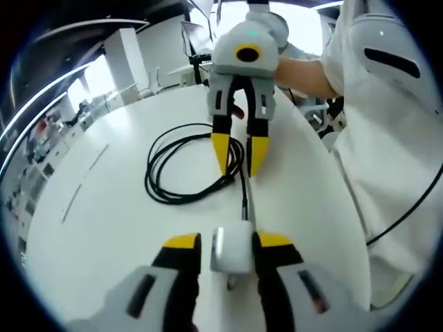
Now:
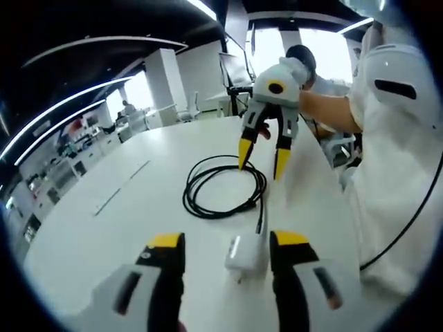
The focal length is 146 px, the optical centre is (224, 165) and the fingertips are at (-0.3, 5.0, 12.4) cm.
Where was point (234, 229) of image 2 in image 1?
[210, 213]
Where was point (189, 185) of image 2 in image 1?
[150, 165]
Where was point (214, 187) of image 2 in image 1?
[180, 163]
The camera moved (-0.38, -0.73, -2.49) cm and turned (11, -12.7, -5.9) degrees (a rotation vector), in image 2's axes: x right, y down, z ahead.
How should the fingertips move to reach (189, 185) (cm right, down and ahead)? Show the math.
Match in image 1: (150, 165)
Lens distortion: small
Without the rotation = (150, 165) rotated by (-11, 12.7, 5.9) degrees = (185, 187)
Shift in x = 185 - 189 = -4 px, too small to triangulate
Estimated depth ~ 28.2 cm
Right of the camera ~ -7.0 cm
Down from the camera ~ 3.8 cm
Offset = (right, down, depth) - fingertips = (-7.0, 3.8, 28.2) - (-0.3, 5.0, 12.4) = (-6.7, -1.2, 15.8) cm
Would the fingertips close on that exact spot? no
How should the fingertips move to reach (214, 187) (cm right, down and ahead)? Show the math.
Match in image 1: (180, 163)
Lens distortion: small
Without the rotation = (180, 163) rotated by (-11, 12.7, 5.9) degrees = (212, 188)
Shift in x = 212 - 214 = -2 px, too small to triangulate
Estimated depth ~ 27.3 cm
Right of the camera = (x - centre x) * depth / focal length = (214 - 224) * 27.3 / 146 = -1.9 cm
Down from the camera = (y - centre y) * depth / focal length = (187 - 165) * 27.3 / 146 = 4.1 cm
Offset = (right, down, depth) - fingertips = (-1.9, 4.1, 27.3) - (-0.3, 5.0, 12.4) = (-1.6, -0.9, 14.9) cm
Would the fingertips close on that exact spot? no
